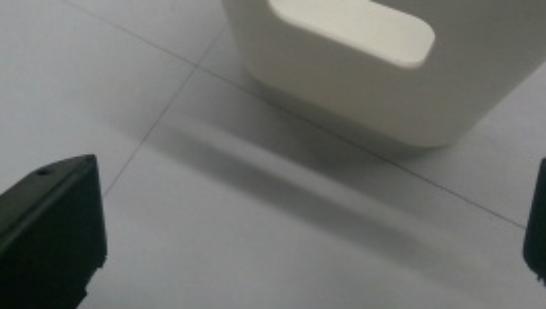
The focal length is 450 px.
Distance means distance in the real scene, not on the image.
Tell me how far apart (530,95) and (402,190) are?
0.208 feet

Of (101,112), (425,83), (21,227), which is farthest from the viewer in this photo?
(101,112)

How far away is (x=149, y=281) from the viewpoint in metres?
0.149

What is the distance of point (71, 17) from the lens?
0.616 ft

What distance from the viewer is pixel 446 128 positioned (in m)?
0.135

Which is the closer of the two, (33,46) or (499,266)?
(499,266)

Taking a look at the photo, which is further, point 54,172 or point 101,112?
point 101,112

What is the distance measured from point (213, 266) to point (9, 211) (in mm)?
90

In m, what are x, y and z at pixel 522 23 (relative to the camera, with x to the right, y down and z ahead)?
(0.045, -0.024, 0.081)

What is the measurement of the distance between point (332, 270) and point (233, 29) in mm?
84

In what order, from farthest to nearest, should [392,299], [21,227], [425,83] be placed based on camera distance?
[392,299] > [425,83] > [21,227]

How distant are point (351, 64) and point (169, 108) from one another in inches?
3.11

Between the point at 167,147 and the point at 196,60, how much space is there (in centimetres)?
3.8

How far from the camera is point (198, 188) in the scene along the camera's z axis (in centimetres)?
16.0

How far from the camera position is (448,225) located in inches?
6.00

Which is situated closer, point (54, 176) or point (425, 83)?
point (54, 176)

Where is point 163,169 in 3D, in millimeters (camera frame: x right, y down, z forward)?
(-40, 6, 163)

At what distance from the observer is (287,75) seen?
0.481ft

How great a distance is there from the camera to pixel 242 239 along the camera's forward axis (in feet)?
0.502

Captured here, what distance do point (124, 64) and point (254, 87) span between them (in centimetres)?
5.4

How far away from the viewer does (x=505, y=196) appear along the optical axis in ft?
0.510

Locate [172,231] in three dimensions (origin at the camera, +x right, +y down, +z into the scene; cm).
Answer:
(-3.5, 2.7, 15.5)

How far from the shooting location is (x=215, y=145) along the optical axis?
16.5cm
